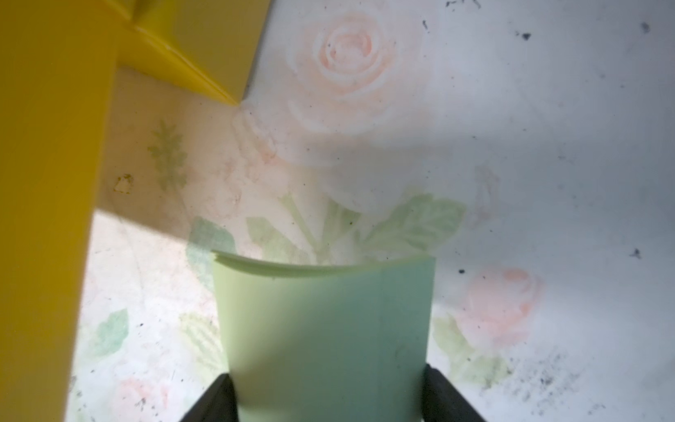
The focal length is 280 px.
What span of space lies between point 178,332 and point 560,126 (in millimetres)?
237

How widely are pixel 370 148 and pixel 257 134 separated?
6.2 cm

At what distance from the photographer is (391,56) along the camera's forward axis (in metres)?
0.148

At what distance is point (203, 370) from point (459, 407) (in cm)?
15.0

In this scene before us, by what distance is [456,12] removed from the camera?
14.7 cm

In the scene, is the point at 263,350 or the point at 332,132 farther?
the point at 332,132

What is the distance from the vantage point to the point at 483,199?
153mm

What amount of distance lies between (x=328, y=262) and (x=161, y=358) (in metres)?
0.118

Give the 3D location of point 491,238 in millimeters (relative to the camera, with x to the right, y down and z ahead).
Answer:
(82, 14, 154)

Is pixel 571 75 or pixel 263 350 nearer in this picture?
pixel 263 350

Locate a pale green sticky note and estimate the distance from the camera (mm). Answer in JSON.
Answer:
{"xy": [325, 343], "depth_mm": 69}

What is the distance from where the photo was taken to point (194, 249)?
15.5cm

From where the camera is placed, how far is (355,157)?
0.498ft

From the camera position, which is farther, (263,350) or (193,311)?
(193,311)

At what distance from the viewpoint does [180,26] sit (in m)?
0.082

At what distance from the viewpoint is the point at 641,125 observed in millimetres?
150

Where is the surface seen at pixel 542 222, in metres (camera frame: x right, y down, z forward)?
(0.108, 0.006, 0.154)

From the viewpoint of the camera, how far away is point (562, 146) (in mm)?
151
